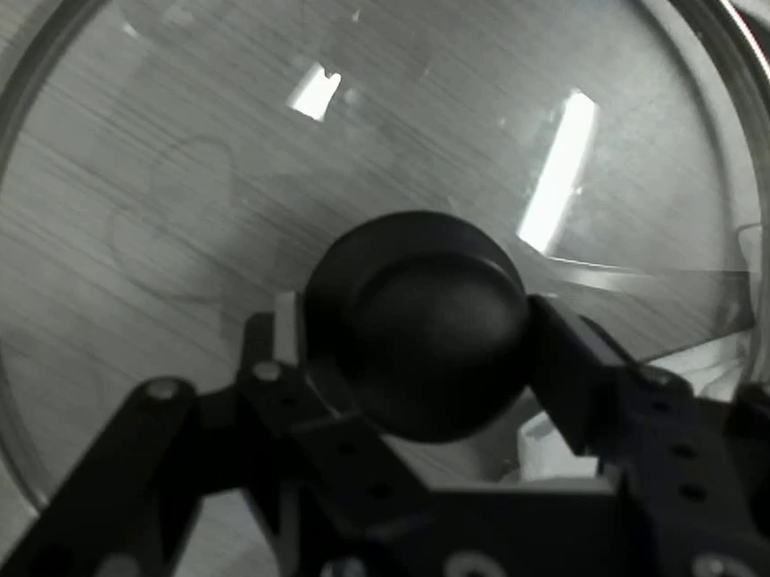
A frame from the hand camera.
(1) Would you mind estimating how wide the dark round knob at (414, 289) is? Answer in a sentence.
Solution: The true width of the dark round knob at (414, 289) is 5.6 centimeters.
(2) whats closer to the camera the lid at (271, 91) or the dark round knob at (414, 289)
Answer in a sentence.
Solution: Looking at the lid at (271, 91) and the dark round knob at (414, 289), what sits nearer the lens is the dark round knob.
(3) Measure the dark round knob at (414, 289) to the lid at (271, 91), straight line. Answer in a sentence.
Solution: The vector from the dark round knob at (414, 289) to the lid at (271, 91) has a length of 7.6 centimeters.
